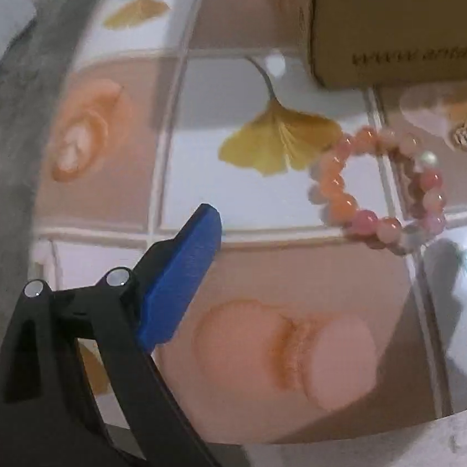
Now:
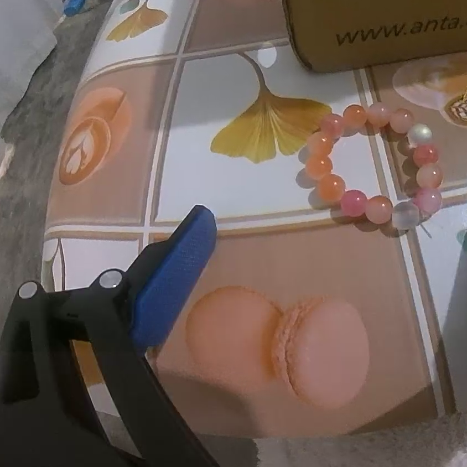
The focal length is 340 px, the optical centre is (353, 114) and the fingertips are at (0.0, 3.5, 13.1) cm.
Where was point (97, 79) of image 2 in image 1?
[92, 68]
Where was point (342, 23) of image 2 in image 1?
[360, 44]
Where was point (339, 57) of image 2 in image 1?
[351, 75]
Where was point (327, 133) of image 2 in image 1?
[339, 152]
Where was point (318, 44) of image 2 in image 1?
[334, 62]
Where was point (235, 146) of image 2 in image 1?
[244, 157]
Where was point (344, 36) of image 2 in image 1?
[360, 56]
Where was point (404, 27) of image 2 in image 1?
[416, 53]
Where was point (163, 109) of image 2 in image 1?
[166, 109]
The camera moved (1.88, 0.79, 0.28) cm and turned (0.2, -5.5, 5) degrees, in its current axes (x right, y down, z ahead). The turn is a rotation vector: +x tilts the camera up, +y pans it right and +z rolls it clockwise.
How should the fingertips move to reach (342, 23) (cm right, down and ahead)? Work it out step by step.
In image 1: (360, 44)
Lens distortion: small
With the camera's turn undone = (360, 44) rotated by (-0.2, 5.5, -5) degrees = (387, 43)
Disparity in x = 387 - 342 = 45 px
Pixels from centre = 387 - 353 = 34 px
Depth = (focal length * move right - pixels from centre * move ahead) / disparity = (340 * 1.88 - 34 * 0.28) / 45 = (639.2 - 9.52) / 45 = 629.68 / 45 = 14.0 cm
Right of the camera = (x - centre x) * depth / focal length = (342 - 353) * 14.0 / 340 = -0.5 cm
Down from the camera = (y - centre y) * depth / focal length = (23 - 114) * 14.0 / 340 = -3.7 cm
Offset = (right, down, depth) - fingertips = (-0.5, -3.7, 14.0) - (0.0, 3.5, 13.1) = (-0.5, -7.2, 0.9) cm
Would closing now pinch that exact spot? no
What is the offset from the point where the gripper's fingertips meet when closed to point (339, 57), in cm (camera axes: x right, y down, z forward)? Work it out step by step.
In image 1: (351, 75)
Lens distortion: small
With the camera's turn undone = (351, 75) rotated by (-0.2, 5.5, -5) degrees = (380, 75)
Disparity in x = 380 - 339 = 41 px
Pixels from centre = 380 - 353 = 27 px
Depth = (focal length * move right - pixels from centre * move ahead) / disparity = (340 * 1.88 - 27 * 0.28) / 41 = (639.2 - 7.56) / 41 = 631.64 / 41 = 15.4 cm
Right of the camera = (x - centre x) * depth / focal length = (339 - 353) * 15.4 / 340 = -0.6 cm
Down from the camera = (y - centre y) * depth / focal length = (57 - 114) * 15.4 / 340 = -2.6 cm
Offset = (right, down, depth) - fingertips = (-0.6, -2.6, 15.4) - (0.0, 3.5, 13.1) = (-0.6, -6.1, 2.3) cm
Would closing now pinch that exact spot? no
